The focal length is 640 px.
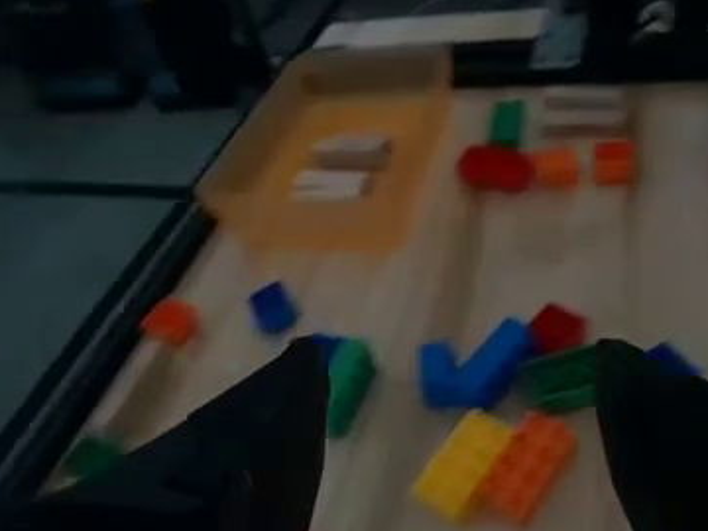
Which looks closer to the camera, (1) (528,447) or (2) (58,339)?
(1) (528,447)

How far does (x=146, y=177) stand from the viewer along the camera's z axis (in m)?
2.401

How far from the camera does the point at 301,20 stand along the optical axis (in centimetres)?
306.2

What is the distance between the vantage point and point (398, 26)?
859 millimetres

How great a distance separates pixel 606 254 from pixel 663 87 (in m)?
0.250

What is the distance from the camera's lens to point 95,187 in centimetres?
244.5

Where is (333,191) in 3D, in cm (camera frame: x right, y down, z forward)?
(-1.8, -7.1, 61.4)

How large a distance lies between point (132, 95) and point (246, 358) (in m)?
2.615

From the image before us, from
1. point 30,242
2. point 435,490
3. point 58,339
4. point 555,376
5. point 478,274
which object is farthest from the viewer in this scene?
point 30,242

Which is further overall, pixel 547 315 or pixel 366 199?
pixel 366 199

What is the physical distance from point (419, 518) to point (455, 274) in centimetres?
20.4

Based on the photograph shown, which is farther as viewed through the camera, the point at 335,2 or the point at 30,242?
the point at 335,2

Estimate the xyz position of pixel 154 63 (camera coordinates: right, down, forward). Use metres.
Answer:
(-0.806, -0.822, 2.662)

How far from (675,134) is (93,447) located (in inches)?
21.81

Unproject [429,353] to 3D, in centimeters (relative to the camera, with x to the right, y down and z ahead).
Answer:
(5.2, 5.9, 43.0)

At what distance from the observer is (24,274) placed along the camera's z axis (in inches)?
85.28

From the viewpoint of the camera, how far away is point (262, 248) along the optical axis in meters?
0.608

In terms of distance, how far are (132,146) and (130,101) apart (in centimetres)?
36.1

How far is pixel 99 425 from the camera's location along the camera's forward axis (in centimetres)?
47.5

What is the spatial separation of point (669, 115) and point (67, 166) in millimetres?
2489

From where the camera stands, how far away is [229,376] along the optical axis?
507mm

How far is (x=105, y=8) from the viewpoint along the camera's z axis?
260.6cm

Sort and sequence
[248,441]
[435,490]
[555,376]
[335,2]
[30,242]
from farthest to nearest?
[335,2] → [30,242] → [555,376] → [435,490] → [248,441]
